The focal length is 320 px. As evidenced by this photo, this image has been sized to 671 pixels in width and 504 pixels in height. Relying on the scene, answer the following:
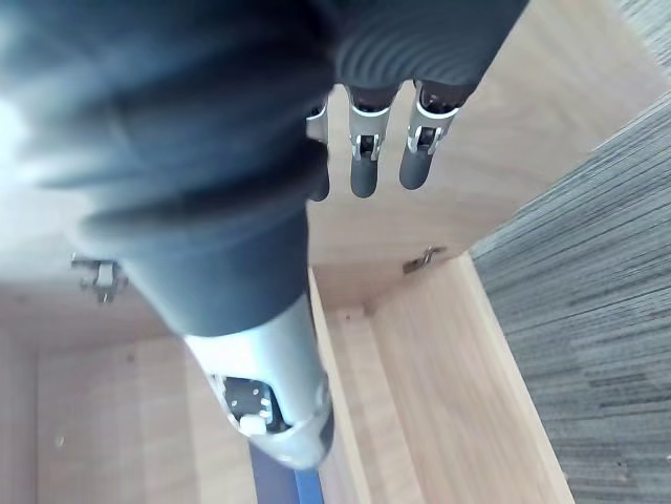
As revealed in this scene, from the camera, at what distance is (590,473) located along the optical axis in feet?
1.90

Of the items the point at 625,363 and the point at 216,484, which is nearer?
the point at 625,363

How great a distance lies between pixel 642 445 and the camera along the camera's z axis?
20.42 inches

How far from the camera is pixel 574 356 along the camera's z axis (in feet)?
1.96

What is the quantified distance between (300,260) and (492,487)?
2.710ft

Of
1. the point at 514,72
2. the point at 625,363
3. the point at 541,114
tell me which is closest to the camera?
the point at 514,72

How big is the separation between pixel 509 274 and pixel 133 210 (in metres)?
0.76

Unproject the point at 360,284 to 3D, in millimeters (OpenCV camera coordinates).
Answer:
(76, 47, 722)

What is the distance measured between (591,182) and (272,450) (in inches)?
27.50

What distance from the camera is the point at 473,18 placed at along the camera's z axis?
0.06 m

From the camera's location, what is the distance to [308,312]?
0.09 meters

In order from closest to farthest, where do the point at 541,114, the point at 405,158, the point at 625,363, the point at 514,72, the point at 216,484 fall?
the point at 405,158 < the point at 514,72 < the point at 541,114 < the point at 625,363 < the point at 216,484

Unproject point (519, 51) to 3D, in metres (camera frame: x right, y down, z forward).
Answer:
(0.192, -0.210, 0.317)

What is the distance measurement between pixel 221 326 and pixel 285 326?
0.050ft

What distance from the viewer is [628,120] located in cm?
50.3

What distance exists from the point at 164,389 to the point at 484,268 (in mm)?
728

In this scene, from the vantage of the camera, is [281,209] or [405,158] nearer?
[281,209]

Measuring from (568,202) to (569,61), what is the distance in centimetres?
31.9

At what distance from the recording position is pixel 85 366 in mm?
585

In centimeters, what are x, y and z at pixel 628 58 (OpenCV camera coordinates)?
(36.5, -24.7, 37.6)

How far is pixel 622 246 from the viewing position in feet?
1.74

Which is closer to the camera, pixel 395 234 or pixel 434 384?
pixel 395 234

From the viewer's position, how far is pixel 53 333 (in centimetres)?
49.8
